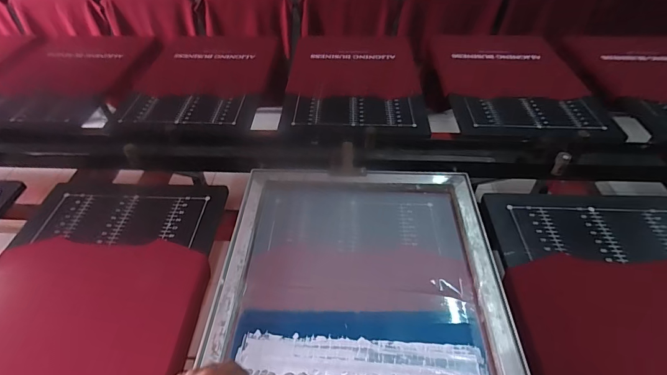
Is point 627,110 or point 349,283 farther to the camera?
point 627,110

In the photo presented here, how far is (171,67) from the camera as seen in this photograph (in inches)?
47.04

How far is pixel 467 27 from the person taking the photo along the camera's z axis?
169.9cm

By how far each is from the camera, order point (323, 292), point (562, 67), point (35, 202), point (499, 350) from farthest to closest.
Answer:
1. point (562, 67)
2. point (35, 202)
3. point (323, 292)
4. point (499, 350)

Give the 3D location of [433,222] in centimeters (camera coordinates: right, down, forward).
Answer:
(19.5, 6.9, 72.7)

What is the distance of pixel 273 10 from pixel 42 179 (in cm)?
121.4

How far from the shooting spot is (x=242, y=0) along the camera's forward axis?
1669mm

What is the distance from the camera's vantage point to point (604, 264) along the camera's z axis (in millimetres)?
653

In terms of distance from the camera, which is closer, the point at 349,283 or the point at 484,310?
the point at 484,310

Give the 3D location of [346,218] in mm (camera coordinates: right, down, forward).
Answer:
(25, 62, 724)

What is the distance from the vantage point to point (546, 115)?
38.16 inches

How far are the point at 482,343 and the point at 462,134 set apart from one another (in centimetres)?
52.0

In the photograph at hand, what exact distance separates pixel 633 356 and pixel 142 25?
1.974 meters

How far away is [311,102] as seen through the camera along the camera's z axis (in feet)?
3.346

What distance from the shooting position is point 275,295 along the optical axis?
64.6 cm

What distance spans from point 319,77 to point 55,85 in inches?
34.92

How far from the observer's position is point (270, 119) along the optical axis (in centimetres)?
97.9

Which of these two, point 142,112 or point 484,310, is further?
point 142,112

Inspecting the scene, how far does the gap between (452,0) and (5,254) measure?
1.824 meters

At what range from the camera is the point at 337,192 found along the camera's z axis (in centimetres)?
76.4

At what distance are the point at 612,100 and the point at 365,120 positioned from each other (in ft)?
2.447

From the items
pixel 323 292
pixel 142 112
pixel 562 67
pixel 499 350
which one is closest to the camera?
pixel 499 350

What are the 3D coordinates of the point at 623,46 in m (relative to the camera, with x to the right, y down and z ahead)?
(0.940, -0.458, 1.214)
